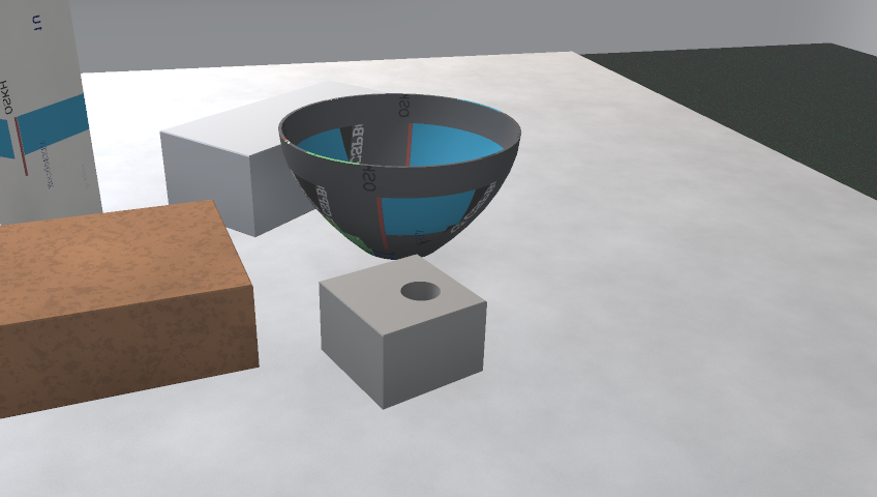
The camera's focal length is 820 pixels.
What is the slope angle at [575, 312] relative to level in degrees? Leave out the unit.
0

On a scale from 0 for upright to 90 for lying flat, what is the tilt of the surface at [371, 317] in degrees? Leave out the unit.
89

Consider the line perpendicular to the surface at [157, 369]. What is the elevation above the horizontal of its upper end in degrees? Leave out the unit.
0

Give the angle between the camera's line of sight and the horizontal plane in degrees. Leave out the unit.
26

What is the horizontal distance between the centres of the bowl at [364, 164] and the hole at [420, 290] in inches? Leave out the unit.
6

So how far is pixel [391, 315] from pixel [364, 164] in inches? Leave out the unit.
4

